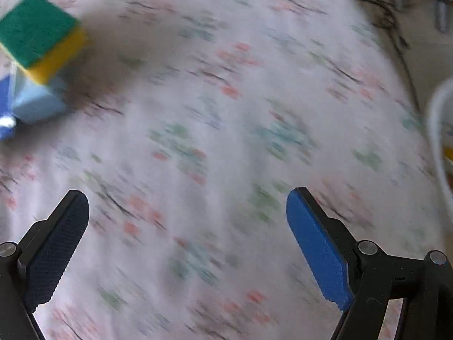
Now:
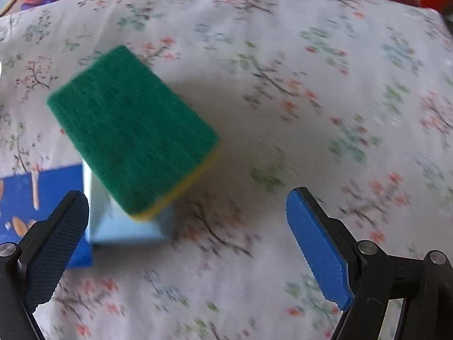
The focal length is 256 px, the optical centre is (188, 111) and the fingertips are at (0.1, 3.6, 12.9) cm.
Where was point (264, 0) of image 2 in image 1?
out of view
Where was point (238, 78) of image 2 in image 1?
[117, 7]
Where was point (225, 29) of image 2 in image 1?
out of view
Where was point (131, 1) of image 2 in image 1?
out of view
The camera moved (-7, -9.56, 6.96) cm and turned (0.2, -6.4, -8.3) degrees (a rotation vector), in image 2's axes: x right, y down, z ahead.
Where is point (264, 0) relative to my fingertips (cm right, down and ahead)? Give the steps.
Match in image 1: out of view, so can't triangulate
Depth by eye ≈ 21.1 cm
Right of the camera ≈ 6.9 cm
Down from the camera ≈ -10.1 cm
From the fingertips = (right, down, depth) - fingertips = (6.9, -10.1, 21.1) - (0.1, 3.6, 12.9) = (6.8, -13.7, 8.2) cm
Between the fingers? no
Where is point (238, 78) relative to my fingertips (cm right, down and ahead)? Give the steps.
Match in image 1: (117, 7)
Lens distortion: too large to triangulate
Depth by eye ≈ 19.0 cm
Right of the camera = (x - centre x) * depth / focal length = (238 - 188) * 19.0 / 256 = 3.7 cm
Down from the camera = (y - centre y) * depth / focal length = (78 - 111) * 19.0 / 256 = -2.4 cm
From the fingertips = (right, down, depth) - fingertips = (3.7, -2.4, 19.0) - (0.1, 3.6, 12.9) = (3.6, -6.0, 6.1) cm
Between the fingers? no
